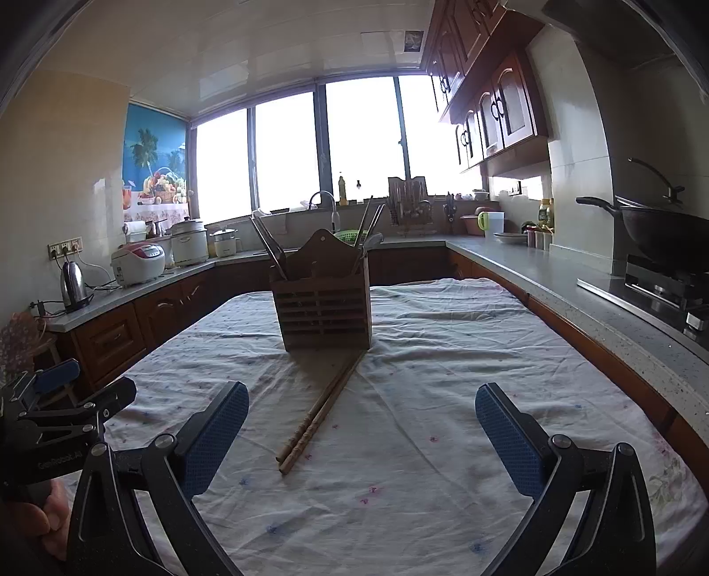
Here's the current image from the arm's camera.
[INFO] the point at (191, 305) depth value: 133.3 centimetres
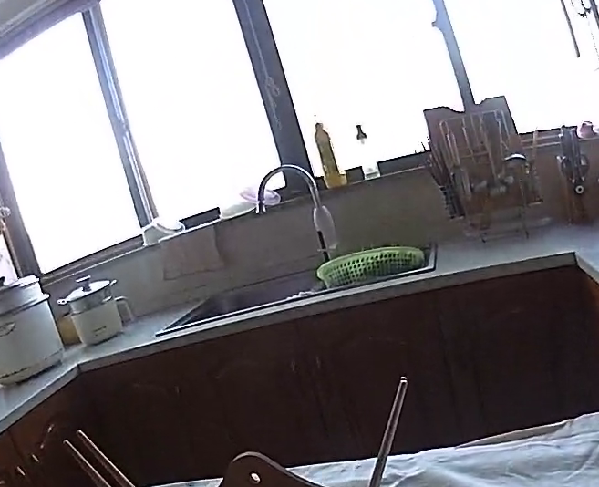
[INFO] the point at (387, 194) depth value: 182.5 centimetres
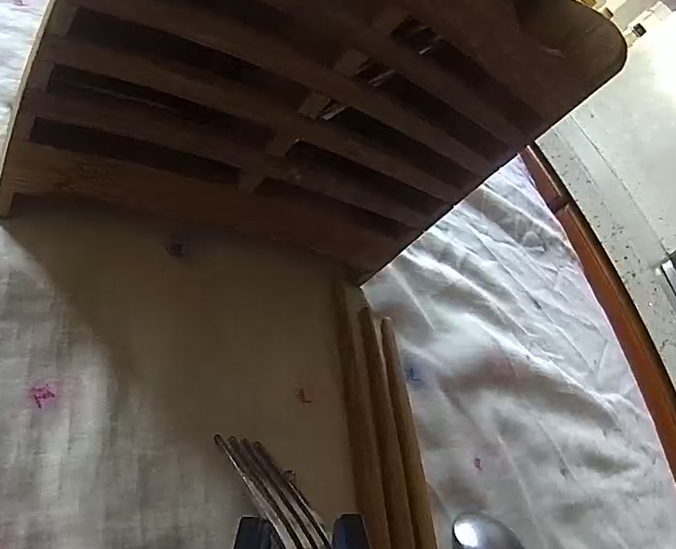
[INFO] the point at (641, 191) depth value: 77.1 centimetres
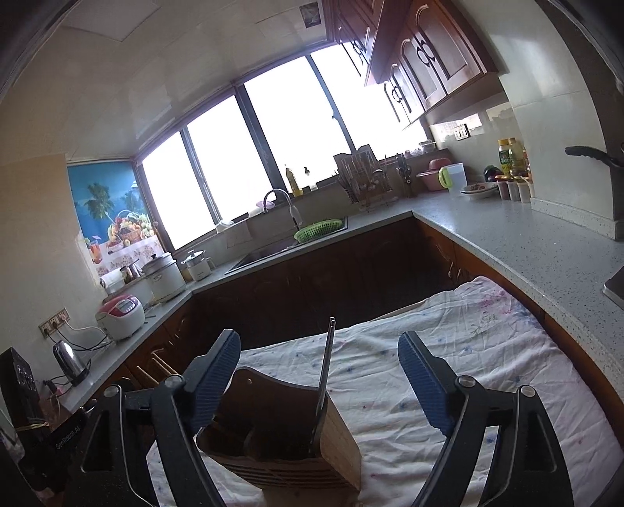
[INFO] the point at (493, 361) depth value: 26.7 centimetres
